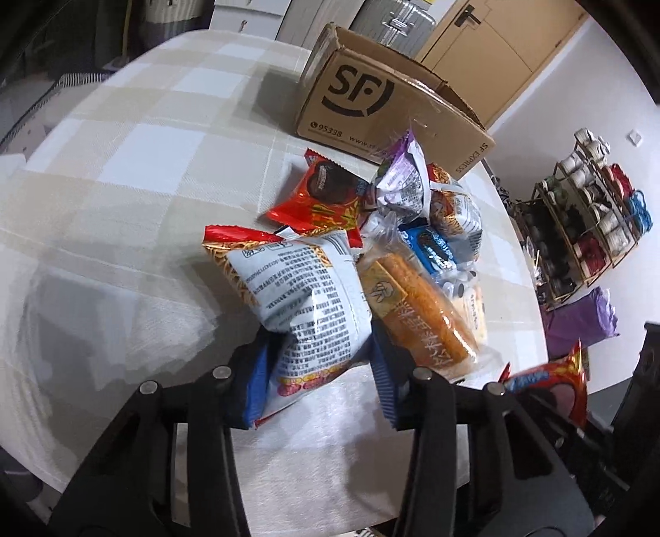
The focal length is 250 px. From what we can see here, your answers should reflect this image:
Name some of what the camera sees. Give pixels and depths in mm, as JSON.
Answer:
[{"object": "white noodle-snack pack", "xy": [301, 297], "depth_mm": 94}]

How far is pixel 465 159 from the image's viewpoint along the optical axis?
0.25 meters

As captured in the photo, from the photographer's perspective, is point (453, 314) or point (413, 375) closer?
point (413, 375)

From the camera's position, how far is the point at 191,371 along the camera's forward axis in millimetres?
112

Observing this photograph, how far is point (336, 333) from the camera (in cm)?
9.5

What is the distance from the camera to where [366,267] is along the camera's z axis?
0.16 metres

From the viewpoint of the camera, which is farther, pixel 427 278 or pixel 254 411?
pixel 427 278

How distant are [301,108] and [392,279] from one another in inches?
7.02

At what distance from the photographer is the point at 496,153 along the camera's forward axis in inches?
83.91

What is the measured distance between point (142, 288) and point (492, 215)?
0.46m

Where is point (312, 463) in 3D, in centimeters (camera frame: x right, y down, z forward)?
(-0.6, 11.8, 11.1)

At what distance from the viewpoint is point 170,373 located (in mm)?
106

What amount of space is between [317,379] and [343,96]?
225 millimetres

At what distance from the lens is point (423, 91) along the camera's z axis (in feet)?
0.61

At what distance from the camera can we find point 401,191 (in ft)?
0.52

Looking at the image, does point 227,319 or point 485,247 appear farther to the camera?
point 485,247

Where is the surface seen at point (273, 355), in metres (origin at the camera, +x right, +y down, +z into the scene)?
(-0.020, 0.039, 0.097)

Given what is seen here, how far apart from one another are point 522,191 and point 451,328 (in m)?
2.57
